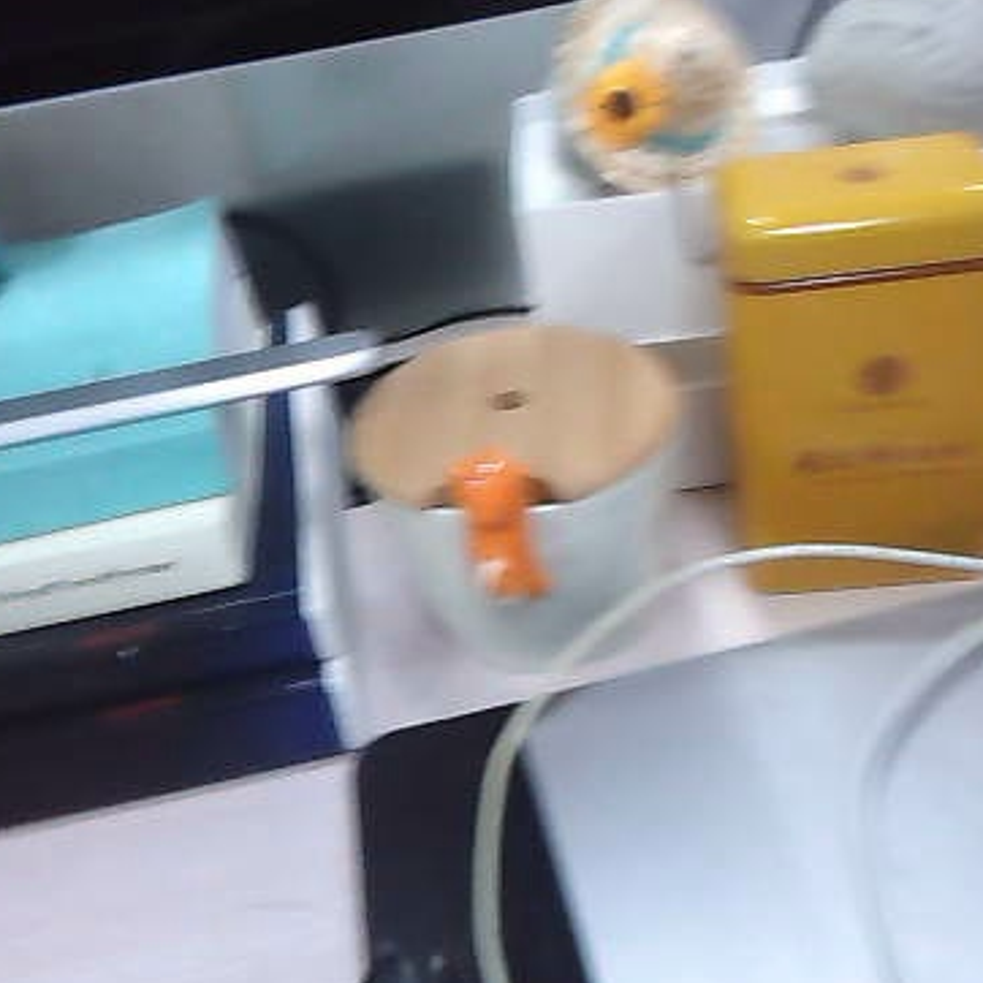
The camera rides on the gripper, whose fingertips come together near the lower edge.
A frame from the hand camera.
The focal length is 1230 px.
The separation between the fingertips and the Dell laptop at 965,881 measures 22.9 cm.
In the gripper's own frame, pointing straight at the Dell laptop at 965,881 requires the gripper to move down.
